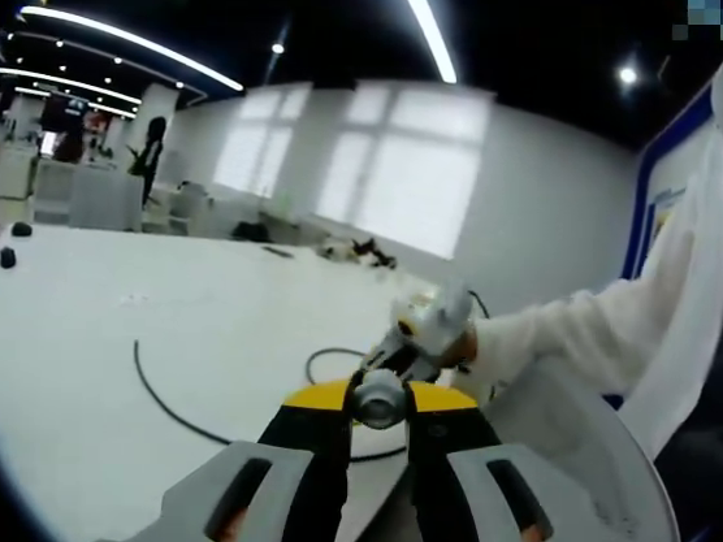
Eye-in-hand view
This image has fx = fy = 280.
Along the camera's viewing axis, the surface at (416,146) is two hundred forty-three centimetres out.
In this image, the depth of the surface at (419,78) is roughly two hundred thirty-seven centimetres.
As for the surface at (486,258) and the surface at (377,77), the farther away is the surface at (377,77).
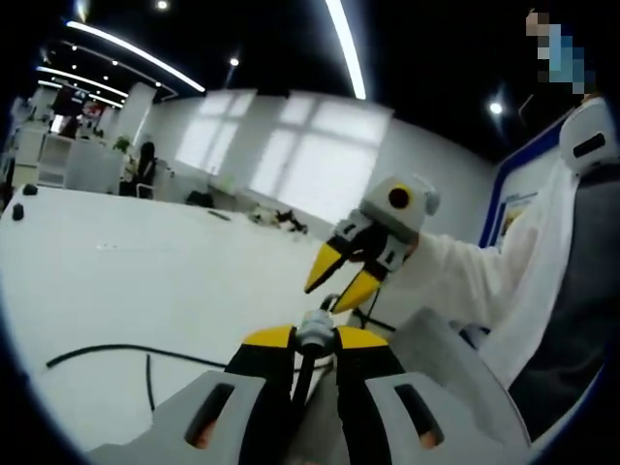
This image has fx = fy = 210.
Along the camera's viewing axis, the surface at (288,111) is two hundred sixty-two centimetres out.
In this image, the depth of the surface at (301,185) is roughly two hundred fifty-seven centimetres.
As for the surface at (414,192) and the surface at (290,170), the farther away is the surface at (290,170).
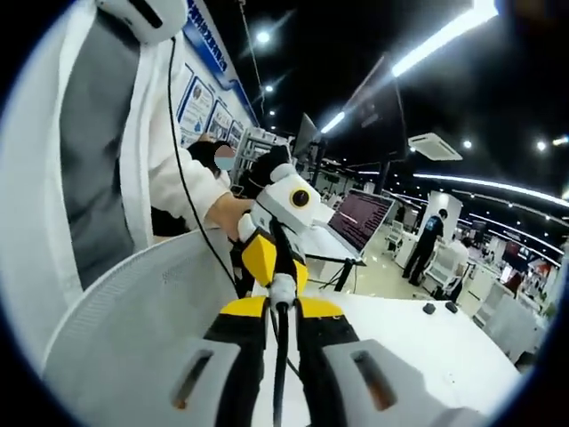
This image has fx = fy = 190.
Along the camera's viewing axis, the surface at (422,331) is forty-five centimetres out.
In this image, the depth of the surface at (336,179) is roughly four hundred fifty centimetres.
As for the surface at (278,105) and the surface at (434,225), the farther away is the surface at (278,105).
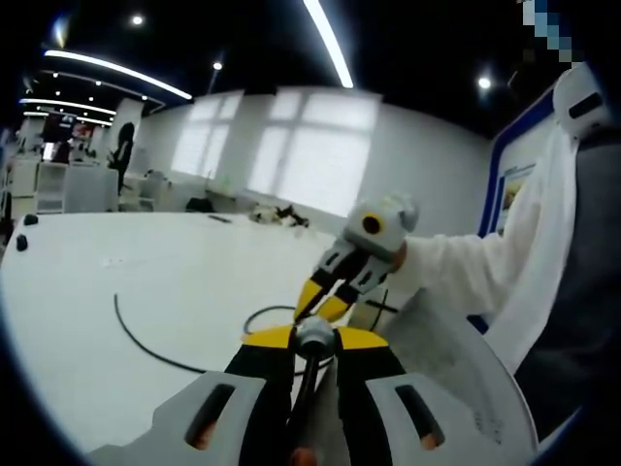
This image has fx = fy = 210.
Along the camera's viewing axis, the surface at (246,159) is two hundred seventy-four centimetres out.
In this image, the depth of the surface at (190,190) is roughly one hundred eighty-five centimetres.
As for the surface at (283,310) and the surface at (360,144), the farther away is the surface at (360,144).
